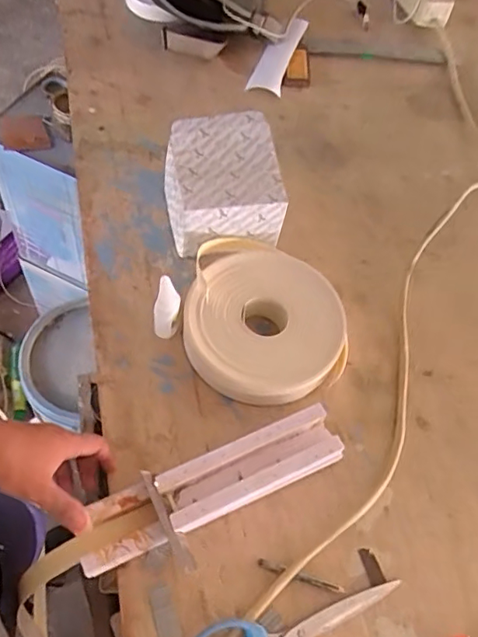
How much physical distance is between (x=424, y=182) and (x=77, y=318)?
0.735 m

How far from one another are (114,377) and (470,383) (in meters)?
0.411

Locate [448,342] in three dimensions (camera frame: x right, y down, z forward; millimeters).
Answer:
(252, 30, 663)

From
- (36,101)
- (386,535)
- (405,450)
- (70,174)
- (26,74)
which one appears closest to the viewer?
(386,535)

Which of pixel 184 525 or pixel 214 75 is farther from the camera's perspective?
pixel 214 75

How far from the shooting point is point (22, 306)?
1544mm

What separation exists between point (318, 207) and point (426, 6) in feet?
1.901

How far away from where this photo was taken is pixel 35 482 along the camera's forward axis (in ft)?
1.422

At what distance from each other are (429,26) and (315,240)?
570 millimetres

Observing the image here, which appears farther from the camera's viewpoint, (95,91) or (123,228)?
(95,91)

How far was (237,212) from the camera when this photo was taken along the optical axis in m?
0.626

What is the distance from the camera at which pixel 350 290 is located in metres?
0.697

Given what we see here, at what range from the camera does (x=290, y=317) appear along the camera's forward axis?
611 millimetres

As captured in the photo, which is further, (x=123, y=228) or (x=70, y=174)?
(x=70, y=174)

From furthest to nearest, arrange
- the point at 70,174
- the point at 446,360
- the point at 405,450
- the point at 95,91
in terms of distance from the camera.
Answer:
the point at 70,174 > the point at 95,91 > the point at 446,360 > the point at 405,450

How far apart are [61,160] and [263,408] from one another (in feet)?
2.068

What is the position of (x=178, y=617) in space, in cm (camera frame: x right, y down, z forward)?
(-5.4, 26.9, 46.5)

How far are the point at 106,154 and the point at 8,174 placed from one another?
0.384 meters

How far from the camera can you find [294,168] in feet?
2.634

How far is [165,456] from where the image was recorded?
547mm

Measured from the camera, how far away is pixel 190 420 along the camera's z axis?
0.572 metres

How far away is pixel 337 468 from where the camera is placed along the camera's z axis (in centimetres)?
55.5

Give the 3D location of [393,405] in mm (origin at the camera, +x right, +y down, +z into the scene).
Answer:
(174, 100, 613)
